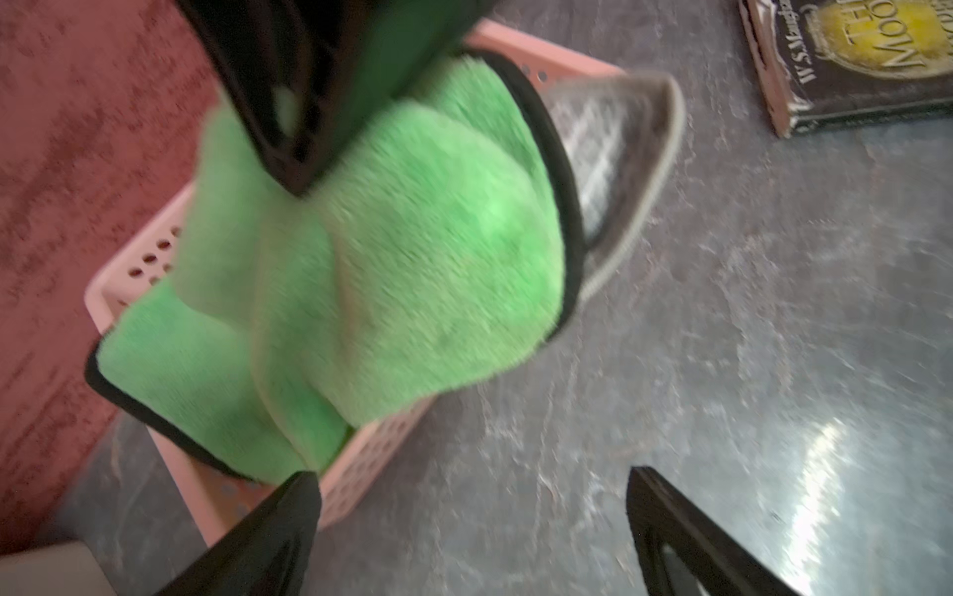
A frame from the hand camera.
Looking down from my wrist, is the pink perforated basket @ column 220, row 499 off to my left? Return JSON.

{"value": true}

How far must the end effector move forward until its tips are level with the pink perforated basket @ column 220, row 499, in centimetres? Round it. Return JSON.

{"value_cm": 5}

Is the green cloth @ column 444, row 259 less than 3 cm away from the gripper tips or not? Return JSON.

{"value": false}

